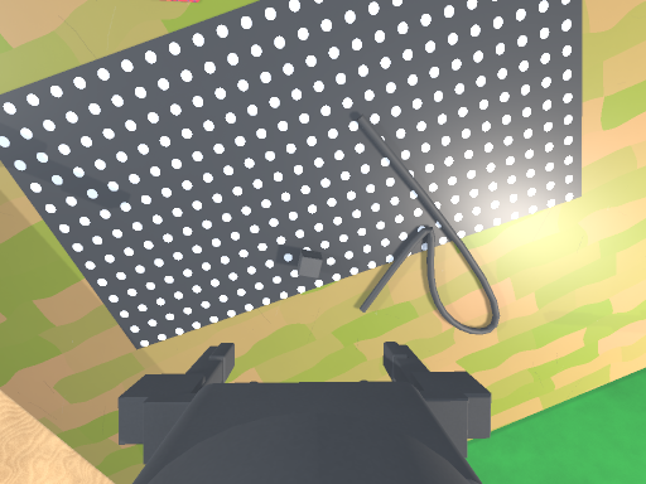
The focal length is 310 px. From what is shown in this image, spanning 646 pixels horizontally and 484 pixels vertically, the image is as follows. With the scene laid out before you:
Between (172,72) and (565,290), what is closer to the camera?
(172,72)

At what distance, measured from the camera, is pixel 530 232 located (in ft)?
1.001

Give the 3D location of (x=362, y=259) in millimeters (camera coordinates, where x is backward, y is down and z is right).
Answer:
(-295, 16, 38)

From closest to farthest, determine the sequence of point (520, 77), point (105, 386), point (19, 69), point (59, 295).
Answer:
point (19, 69) → point (520, 77) → point (59, 295) → point (105, 386)

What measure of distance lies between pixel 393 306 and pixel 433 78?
209 millimetres

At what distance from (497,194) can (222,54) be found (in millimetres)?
257

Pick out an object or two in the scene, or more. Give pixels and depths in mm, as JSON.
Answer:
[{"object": "cube", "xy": [309, 264], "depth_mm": 271}]

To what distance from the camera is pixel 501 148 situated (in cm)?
27.1

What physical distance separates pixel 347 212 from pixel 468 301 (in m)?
0.166

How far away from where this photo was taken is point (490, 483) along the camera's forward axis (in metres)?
0.505

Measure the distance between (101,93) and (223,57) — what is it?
92mm

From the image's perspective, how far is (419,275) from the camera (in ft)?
1.014

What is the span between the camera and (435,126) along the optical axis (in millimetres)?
258

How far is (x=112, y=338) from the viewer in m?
0.298

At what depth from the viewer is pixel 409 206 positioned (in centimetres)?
28.1

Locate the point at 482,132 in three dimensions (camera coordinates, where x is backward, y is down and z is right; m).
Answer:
(-0.264, -0.093, 0.135)

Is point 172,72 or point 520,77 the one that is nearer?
point 172,72

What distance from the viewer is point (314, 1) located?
0.717 feet
